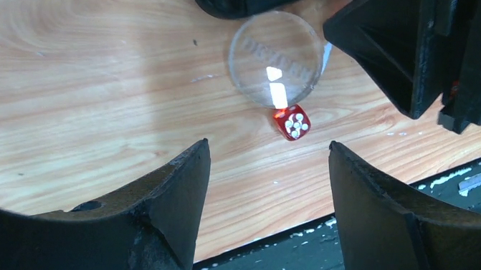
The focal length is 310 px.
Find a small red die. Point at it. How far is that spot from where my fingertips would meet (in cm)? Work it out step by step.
Where the fingertips would meet: pixel (269, 149), depth ≈ 14.9 cm
Small red die: pixel (290, 117), depth ≈ 19.3 cm
Forward = object depth - fingertip depth = 19.3 - 14.9 = 4.4 cm
Right of the fingertips ≈ 1.3 cm
Down from the fingertips ≈ -1.5 cm
Total distance = √(forward² + right² + down²) = √(4.4² + 1.3² + (-1.5)²) = 4.8 cm
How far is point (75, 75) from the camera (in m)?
0.16
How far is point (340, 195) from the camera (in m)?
0.12
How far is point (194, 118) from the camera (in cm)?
18.6
